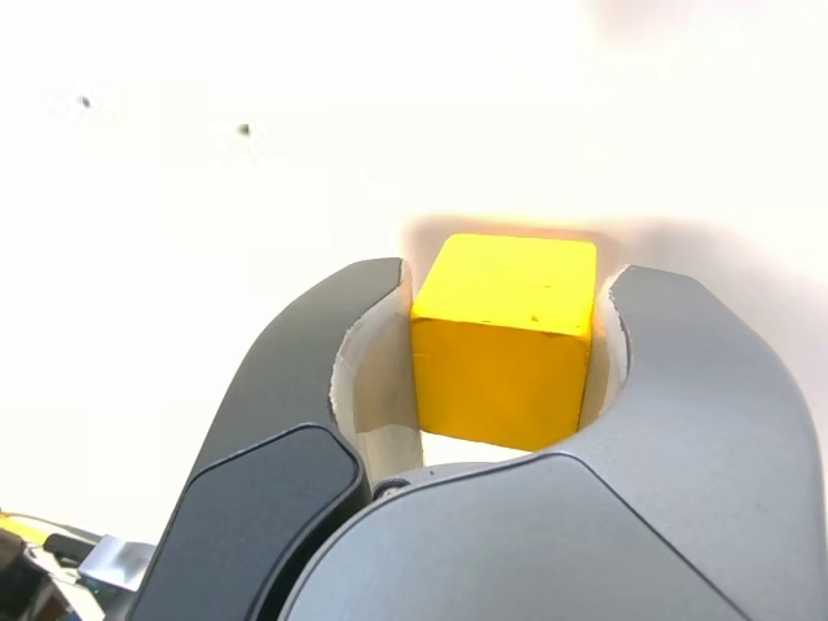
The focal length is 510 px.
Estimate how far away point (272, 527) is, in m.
0.063
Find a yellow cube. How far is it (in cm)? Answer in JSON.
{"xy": [501, 311], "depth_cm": 11.1}
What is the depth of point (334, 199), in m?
0.161
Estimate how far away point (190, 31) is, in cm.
14.2
